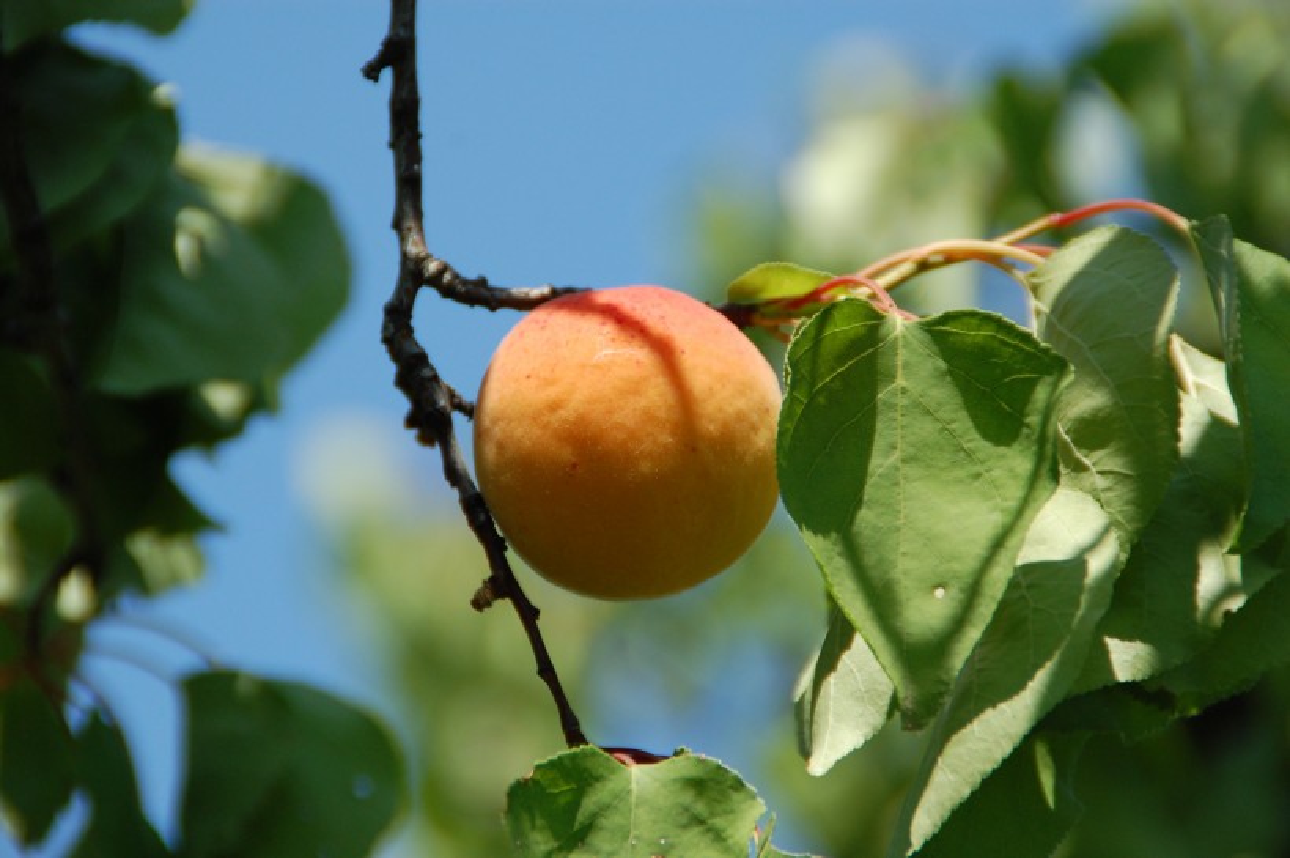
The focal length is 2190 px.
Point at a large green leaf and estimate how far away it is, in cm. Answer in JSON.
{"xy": [917, 476], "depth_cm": 30.9}
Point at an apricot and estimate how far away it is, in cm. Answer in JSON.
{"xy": [628, 441], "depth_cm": 33.5}
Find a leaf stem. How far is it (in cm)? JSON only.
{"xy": [1092, 213], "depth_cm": 36.7}
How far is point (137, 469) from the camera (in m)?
0.464
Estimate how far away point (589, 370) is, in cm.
33.9
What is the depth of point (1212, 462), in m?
0.336
